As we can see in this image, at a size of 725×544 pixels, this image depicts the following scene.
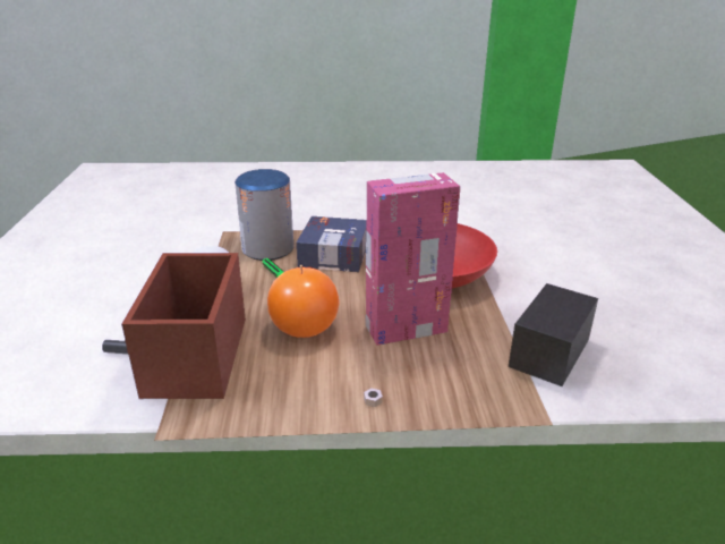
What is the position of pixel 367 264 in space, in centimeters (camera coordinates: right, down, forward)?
(0.6, -0.8, 66.0)

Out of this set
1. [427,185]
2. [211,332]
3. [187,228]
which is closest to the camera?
[211,332]

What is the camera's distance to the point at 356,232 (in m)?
0.832

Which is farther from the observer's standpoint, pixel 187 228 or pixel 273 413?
pixel 187 228

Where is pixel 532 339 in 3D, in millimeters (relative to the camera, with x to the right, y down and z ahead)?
(171, 68, 609)

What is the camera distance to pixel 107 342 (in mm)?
654

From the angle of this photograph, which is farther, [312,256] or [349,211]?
[349,211]

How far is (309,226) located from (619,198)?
55.1 centimetres

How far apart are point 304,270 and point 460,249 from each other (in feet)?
0.869

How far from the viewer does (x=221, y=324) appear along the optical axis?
23.11 inches

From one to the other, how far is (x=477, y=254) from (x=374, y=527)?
0.933 m

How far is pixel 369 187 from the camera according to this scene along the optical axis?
24.04 inches

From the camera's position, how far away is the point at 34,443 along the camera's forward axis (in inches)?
22.19

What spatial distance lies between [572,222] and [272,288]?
20.76 inches

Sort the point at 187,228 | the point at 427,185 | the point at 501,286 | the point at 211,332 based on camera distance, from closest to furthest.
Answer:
the point at 211,332
the point at 427,185
the point at 501,286
the point at 187,228

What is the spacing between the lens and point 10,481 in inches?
63.04

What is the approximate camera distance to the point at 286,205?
2.681ft

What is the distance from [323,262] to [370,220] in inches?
8.11

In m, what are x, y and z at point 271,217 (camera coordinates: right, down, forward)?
(-0.121, -0.073, 0.808)

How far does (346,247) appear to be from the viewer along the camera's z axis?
79.9 centimetres

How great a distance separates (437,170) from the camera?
1.157m

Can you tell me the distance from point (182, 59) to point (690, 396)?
8.577 feet

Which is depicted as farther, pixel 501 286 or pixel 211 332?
pixel 501 286
